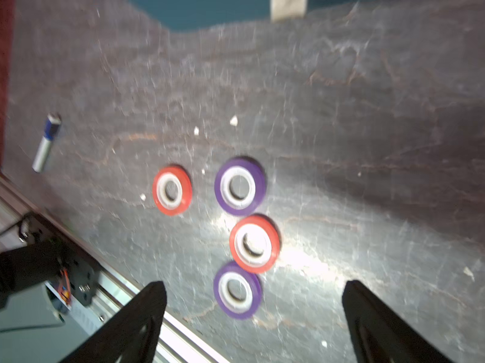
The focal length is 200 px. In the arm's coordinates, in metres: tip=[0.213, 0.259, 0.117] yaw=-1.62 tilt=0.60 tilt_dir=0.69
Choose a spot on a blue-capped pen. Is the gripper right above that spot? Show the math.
Blue-capped pen: pixel (53, 120)
Spot straight below the gripper: (299, 232)
Offset right in the picture ≈ -0.392 m
Offset up in the picture ≈ 0.126 m
Picture right, in the arm's axes = (cos(yaw), sin(yaw)) = (cos(-1.62), sin(-1.62)) = (-0.049, -0.999)
Picture up, in the arm's axes = (-sin(yaw), cos(yaw)) = (0.999, -0.049)
Move = offset right × picture right + offset up × picture up = -0.392 × (-0.049, -0.999) + 0.126 × (0.999, -0.049) = (0.145, 0.385) m
Target = tip + move = (0.213, 0.259) + (0.145, 0.385) = (0.358, 0.644) m
Length of the move = √(0.145² + 0.385²) = 0.411 m
Lined up (within 0.02 m)? 0.411 ≥ 0.02, so no
